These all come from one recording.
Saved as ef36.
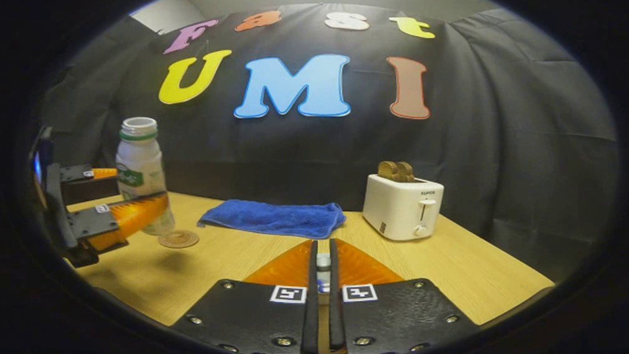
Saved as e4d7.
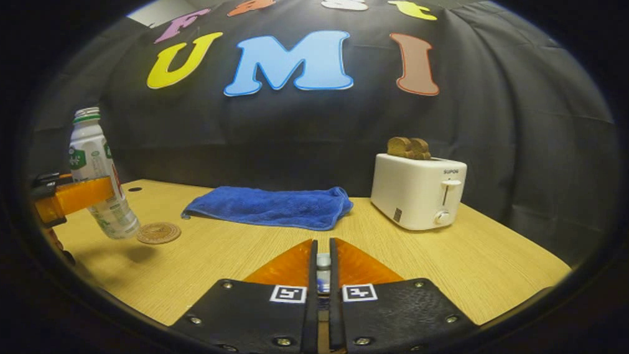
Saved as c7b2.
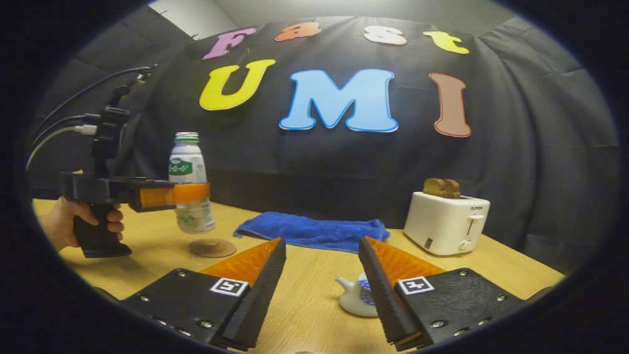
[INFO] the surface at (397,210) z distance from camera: 57.0 centimetres.
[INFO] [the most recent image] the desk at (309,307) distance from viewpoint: 19.4 centimetres.
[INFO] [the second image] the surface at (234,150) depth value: 54.5 centimetres.
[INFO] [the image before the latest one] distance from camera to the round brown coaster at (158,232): 26.5 centimetres.
